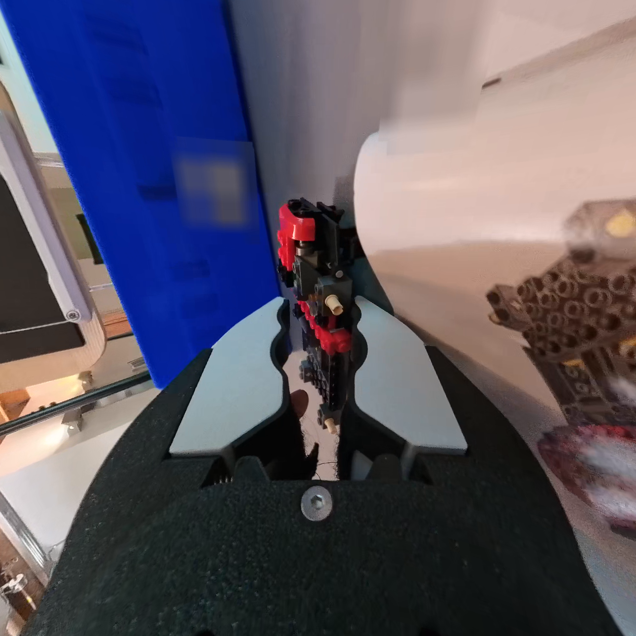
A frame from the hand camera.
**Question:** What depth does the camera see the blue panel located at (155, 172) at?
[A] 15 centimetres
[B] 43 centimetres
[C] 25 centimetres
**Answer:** A

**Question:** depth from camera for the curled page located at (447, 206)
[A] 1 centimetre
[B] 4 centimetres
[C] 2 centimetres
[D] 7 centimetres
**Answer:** D

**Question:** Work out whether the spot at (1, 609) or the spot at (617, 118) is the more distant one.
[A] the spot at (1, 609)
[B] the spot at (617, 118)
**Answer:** A

